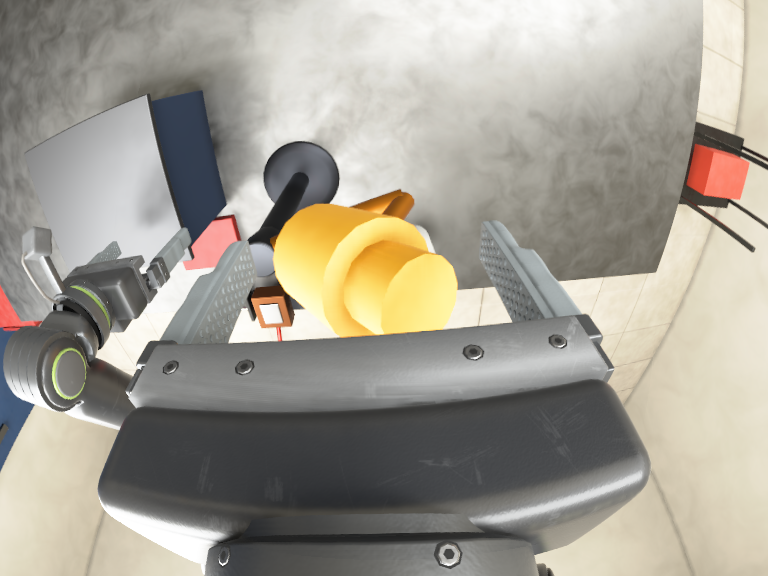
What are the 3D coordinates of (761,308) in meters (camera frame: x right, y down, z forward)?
(2.303, 0.125, 1.199)

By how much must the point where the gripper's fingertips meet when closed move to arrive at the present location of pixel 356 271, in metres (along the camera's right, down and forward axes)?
(-0.007, 0.010, 0.042)

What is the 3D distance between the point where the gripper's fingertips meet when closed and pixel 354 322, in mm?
77

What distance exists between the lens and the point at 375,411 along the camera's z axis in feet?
0.20

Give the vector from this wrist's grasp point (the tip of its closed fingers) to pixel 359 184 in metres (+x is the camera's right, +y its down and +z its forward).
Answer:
(-0.034, -0.162, 0.425)

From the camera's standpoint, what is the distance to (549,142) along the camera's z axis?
54.9cm

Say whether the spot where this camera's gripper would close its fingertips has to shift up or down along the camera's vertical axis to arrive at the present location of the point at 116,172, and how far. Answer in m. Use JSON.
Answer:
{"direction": "up", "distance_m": 0.136}

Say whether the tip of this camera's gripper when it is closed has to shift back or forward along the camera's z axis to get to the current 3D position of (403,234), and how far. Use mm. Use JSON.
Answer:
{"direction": "forward", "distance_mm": 66}

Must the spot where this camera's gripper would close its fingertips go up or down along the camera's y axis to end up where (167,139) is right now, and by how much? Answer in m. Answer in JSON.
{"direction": "up", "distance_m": 0.182}

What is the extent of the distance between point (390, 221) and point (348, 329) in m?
0.07

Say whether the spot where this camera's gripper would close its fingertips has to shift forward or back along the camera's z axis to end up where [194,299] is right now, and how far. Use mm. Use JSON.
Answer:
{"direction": "back", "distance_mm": 45}

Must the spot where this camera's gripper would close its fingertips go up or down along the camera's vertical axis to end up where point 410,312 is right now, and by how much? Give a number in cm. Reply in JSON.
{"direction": "down", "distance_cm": 3.3}

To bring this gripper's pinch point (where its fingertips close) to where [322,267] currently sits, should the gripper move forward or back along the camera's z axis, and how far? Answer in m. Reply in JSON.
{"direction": "forward", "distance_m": 0.042}

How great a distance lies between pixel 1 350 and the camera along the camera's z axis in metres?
1.34

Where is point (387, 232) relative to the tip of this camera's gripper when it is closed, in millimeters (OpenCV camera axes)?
(11, -16, 58)

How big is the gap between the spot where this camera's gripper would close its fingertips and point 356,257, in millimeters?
49

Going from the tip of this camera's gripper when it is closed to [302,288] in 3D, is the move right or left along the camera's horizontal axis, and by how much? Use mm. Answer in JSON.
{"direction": "left", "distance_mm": 46}

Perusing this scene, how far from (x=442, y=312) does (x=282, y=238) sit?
0.448 feet

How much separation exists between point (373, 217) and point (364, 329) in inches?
2.95

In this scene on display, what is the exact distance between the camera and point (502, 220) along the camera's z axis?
64.0cm
